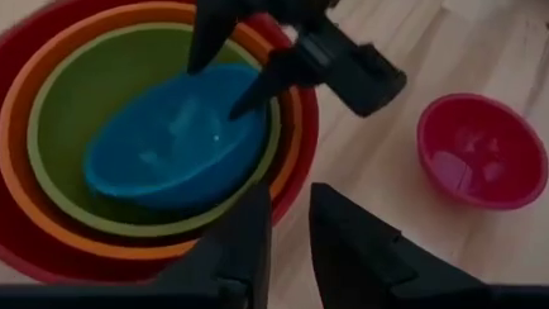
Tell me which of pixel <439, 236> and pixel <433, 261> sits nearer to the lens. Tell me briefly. From the camera's viewpoint, the closer of pixel <439, 236> and pixel <433, 261> is pixel <433, 261>.
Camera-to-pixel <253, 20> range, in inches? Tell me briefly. Seen from the camera, pixel <253, 20> lies at a depth of 14.2 inches.
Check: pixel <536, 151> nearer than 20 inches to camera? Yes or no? Yes
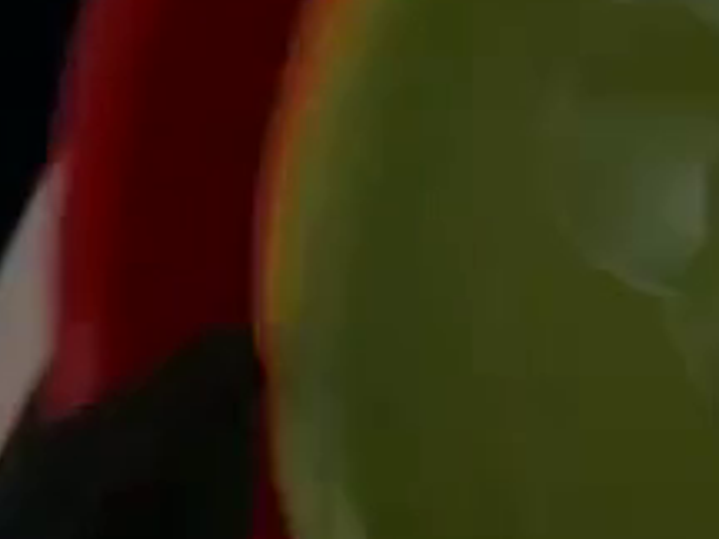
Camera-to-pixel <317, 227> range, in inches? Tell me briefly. Seen from the camera, pixel <317, 227> lies at a depth of 4.6 inches.
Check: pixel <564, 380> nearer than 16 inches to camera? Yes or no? Yes
